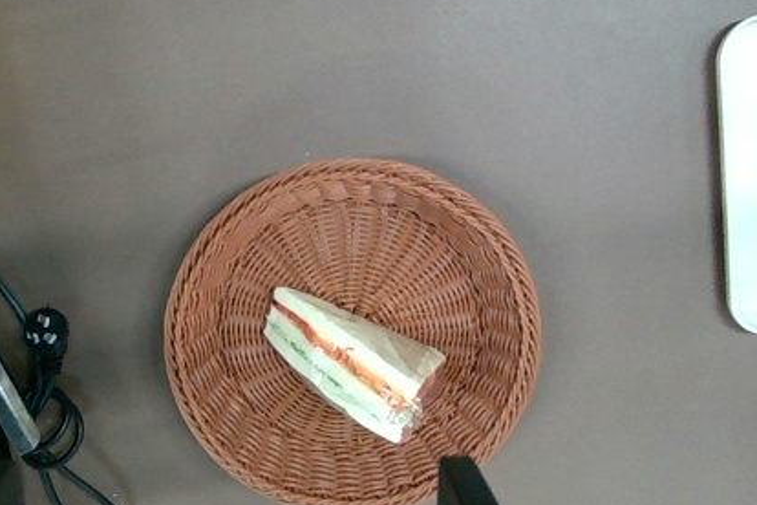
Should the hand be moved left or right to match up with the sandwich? right
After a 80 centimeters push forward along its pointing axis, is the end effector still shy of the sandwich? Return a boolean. false
